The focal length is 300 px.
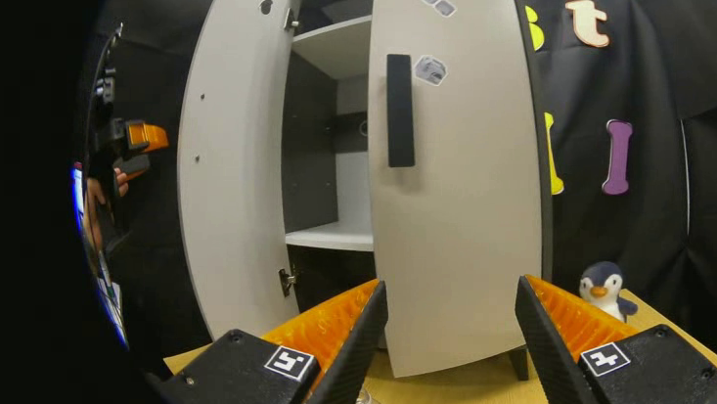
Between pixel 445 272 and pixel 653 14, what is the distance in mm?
1275

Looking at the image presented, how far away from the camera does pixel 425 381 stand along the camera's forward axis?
44.9 cm

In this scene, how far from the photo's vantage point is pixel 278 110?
58.7 centimetres

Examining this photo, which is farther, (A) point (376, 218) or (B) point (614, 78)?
(B) point (614, 78)

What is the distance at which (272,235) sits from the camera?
1.960 ft

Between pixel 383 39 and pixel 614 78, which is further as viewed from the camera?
pixel 614 78

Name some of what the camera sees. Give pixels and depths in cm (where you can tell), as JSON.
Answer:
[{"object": "plush penguin", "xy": [604, 291], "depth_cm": 36.8}, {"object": "cabinet", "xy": [365, 128]}]

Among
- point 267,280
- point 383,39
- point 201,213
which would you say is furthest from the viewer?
point 267,280

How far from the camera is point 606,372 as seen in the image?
1.76 inches

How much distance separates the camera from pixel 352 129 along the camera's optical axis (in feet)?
2.716

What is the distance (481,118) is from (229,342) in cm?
36.1

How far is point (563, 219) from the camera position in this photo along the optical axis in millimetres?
762

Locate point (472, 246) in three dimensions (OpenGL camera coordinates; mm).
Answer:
(137, -64, -340)

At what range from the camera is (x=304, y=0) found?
54.2 centimetres

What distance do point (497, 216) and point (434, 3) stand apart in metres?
0.344

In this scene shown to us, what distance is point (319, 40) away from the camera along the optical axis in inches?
20.73

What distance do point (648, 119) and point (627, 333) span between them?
104.5 cm

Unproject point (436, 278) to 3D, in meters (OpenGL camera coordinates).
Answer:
(0.089, -0.105, -0.336)
